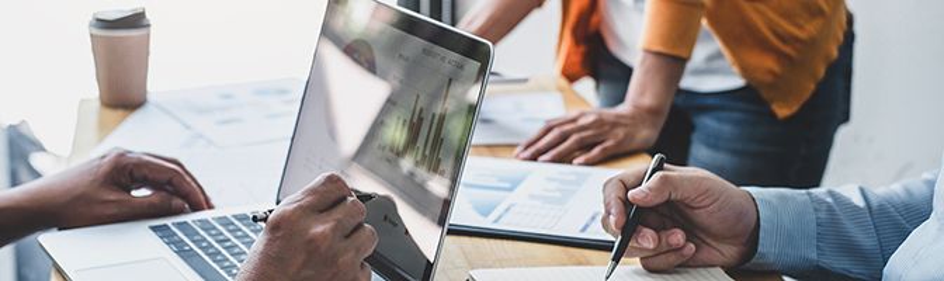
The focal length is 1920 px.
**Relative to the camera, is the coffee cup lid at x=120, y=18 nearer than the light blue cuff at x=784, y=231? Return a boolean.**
false

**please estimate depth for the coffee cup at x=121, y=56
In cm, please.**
244.9 cm

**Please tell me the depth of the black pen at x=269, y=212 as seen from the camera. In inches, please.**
72.8 in

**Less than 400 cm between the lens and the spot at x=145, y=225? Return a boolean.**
true

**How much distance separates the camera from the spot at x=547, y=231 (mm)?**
2046 mm

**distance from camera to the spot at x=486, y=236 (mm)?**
2044 mm

